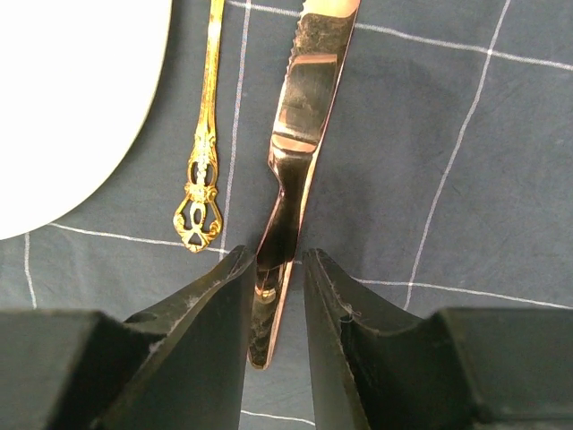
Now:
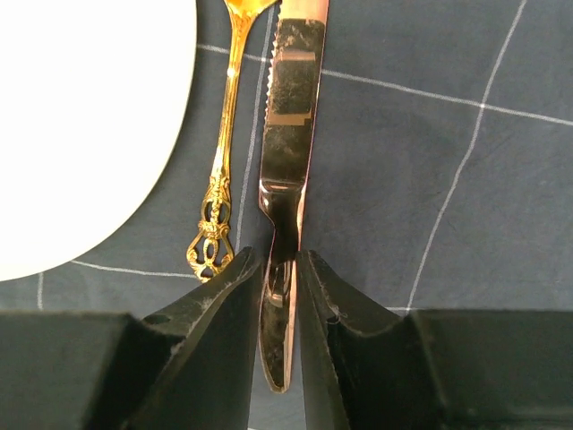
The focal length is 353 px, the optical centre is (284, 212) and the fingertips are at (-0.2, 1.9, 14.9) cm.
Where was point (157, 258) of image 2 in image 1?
[143, 223]
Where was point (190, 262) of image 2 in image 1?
[177, 228]
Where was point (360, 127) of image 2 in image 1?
[355, 78]
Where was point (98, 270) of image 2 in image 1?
[84, 235]
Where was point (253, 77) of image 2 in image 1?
[238, 25]
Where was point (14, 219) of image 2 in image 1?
out of view
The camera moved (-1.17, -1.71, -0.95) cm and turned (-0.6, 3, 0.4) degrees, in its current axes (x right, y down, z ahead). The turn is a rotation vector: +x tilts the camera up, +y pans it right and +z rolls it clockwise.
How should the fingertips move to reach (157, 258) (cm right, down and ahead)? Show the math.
Match in image 1: (143, 223)
Lens distortion: small
With the camera's turn undone = (143, 223) rotated by (0.6, -3, -0.4) degrees = (121, 221)
Parallax in y = 221 - 258 = -37 px
Pixels from centre = 221 - 212 = 9 px
Depth = (focal length · move down - pixels from centre · move ahead) / parallax = (353 · (-1.71) - 9 · (-0.95)) / (-37) = (-603.63 - (-8.55)) / (-37) = -595.08 / (-37) = 16.1 cm
Right of the camera = (x - centre x) · depth / focal length = (157 - 284) · 16.1 / 353 = -5.8 cm
Down from the camera = (y - centre y) · depth / focal length = (258 - 212) · 16.1 / 353 = 2.1 cm
From the fingertips = (right, down, depth) - fingertips = (-5.8, 2.1, 16.1) - (-0.2, 1.9, 14.9) = (-5.6, 0.2, 1.2) cm
Between the fingers? no
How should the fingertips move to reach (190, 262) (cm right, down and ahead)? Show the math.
Match in image 1: (177, 228)
Lens distortion: small
With the camera's turn undone = (177, 228) rotated by (0.6, -3, -0.4) degrees = (157, 225)
Parallax in y = 225 - 262 = -37 px
Pixels from centre = 225 - 212 = 13 px
Depth = (focal length · move down - pixels from centre · move ahead) / parallax = (353 · (-1.71) - 13 · (-0.95)) / (-37) = (-603.63 - (-12.35)) / (-37) = -591.28 / (-37) = 16.0 cm
Right of the camera = (x - centre x) · depth / focal length = (190 - 284) · 16.0 / 353 = -4.3 cm
Down from the camera = (y - centre y) · depth / focal length = (262 - 212) · 16.0 / 353 = 2.3 cm
From the fingertips = (right, down, depth) - fingertips = (-4.3, 2.3, 16.0) - (-0.2, 1.9, 14.9) = (-4.1, 0.4, 1.1) cm
Between the fingers? maybe
